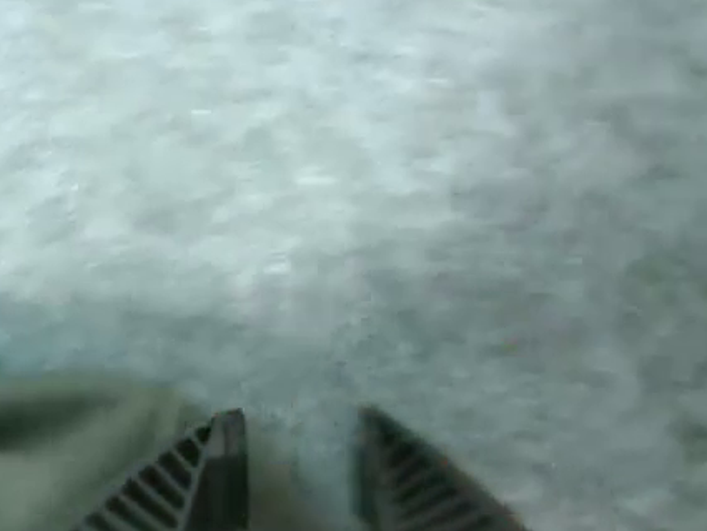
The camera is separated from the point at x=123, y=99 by 17 cm.
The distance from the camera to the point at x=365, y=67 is 16 cm.
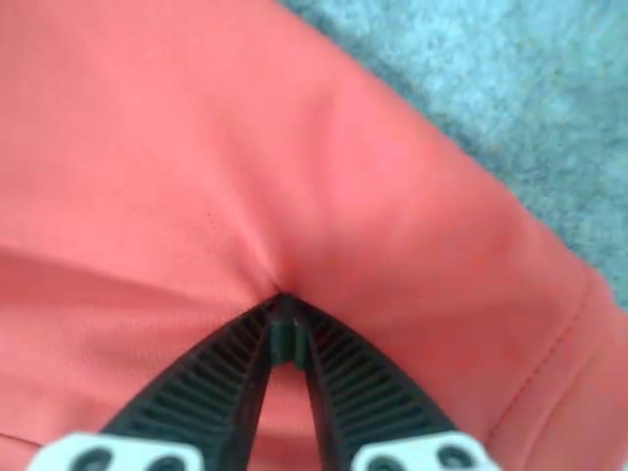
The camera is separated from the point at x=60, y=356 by 12 cm.
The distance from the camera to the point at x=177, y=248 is 11 cm.
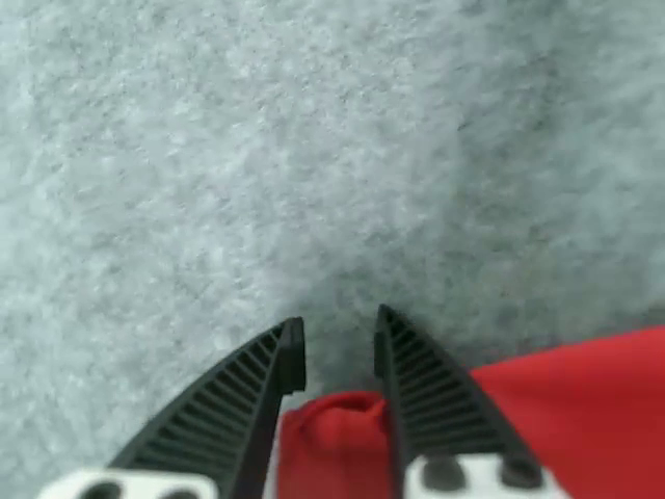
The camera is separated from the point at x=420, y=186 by 11 cm.
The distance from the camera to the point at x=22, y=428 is 15 cm.
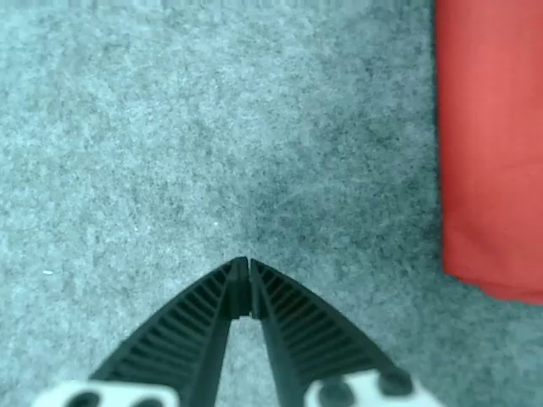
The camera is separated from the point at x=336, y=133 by 15 cm.
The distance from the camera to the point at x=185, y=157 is 16 cm.
